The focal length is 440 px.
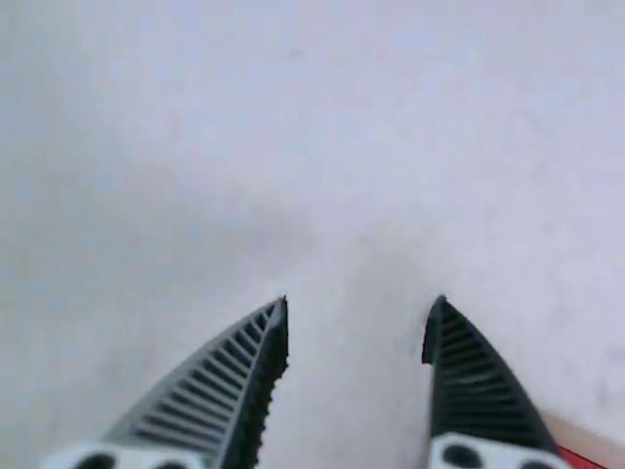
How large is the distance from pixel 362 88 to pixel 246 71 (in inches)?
1.93

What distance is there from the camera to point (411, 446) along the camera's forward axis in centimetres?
16.6

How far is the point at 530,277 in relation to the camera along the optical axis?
184 millimetres

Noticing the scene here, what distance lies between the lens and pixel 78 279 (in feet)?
0.522

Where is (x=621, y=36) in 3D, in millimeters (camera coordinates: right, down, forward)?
(149, -96, 212)

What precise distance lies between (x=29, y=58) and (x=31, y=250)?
0.075 meters

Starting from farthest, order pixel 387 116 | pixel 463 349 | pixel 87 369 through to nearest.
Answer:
pixel 387 116 → pixel 87 369 → pixel 463 349

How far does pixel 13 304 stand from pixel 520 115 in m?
0.216

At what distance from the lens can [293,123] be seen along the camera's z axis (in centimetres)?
18.1

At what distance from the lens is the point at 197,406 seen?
87 millimetres

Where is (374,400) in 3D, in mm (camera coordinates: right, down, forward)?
(23, 62, 167)

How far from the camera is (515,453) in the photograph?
7.7 centimetres

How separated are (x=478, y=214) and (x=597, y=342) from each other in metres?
0.072

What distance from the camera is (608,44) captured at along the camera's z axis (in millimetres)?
210

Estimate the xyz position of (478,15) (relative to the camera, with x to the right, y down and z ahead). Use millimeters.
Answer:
(75, -100, 202)

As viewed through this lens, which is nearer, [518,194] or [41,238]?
[41,238]

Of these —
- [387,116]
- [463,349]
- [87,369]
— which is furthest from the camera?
[387,116]

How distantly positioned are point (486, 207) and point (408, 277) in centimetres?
4.6

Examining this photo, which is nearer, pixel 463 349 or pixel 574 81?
pixel 463 349

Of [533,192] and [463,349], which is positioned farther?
[533,192]

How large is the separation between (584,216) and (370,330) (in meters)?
0.108

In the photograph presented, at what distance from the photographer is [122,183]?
0.167 m

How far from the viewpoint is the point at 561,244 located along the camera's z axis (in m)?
0.189
